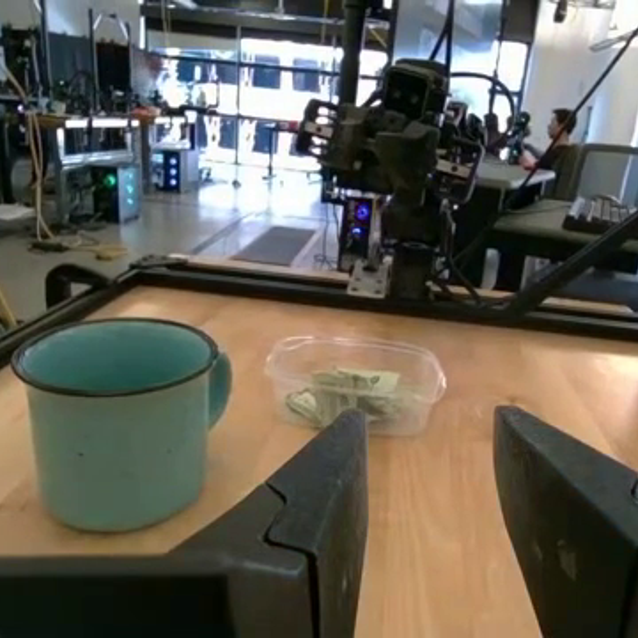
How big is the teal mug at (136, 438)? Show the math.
Real size ≈ 13.5 cm
Opposite edges: (111, 320), (154, 521)
Apparent size = √((154 − 111)² + (521 − 320)²) = 206 px
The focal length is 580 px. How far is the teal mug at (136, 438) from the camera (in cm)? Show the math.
Depth = focal length × real size / apparent size = 580 × 13.5 / 206 = 38.0 cm
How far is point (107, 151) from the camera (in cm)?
413.4
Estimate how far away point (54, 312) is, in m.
0.61
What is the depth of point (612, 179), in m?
2.50
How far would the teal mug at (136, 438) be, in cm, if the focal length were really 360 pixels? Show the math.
Depth = focal length × real size / apparent size = 360 × 13.5 / 206 = 23.6 cm
